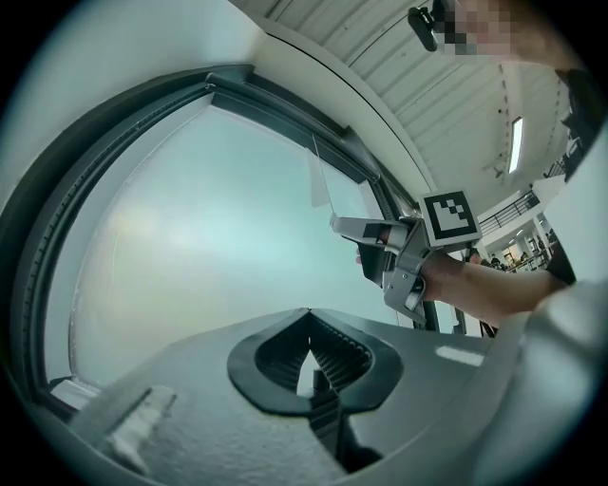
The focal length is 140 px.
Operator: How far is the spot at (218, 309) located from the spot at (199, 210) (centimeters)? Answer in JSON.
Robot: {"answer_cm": 15.8}
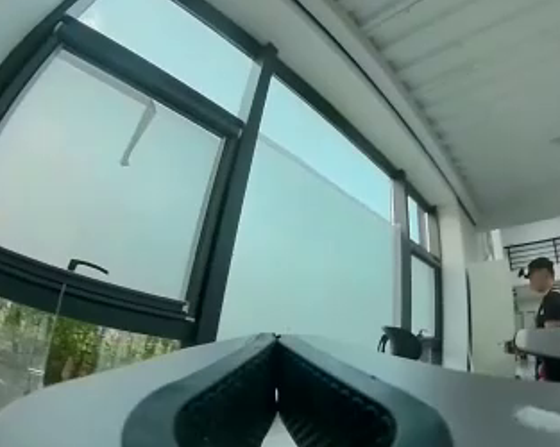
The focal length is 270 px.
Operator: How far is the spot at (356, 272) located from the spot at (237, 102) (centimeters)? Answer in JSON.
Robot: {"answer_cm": 118.9}
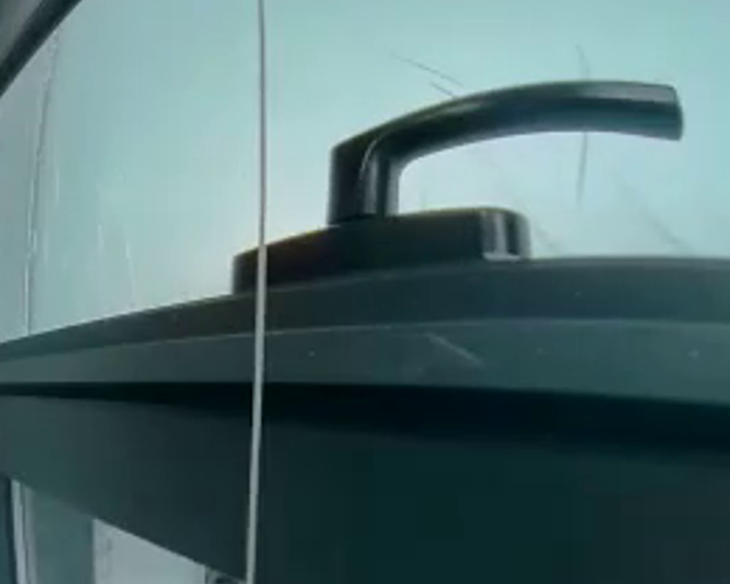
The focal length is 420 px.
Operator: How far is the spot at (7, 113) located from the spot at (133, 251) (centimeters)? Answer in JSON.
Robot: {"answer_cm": 26.4}
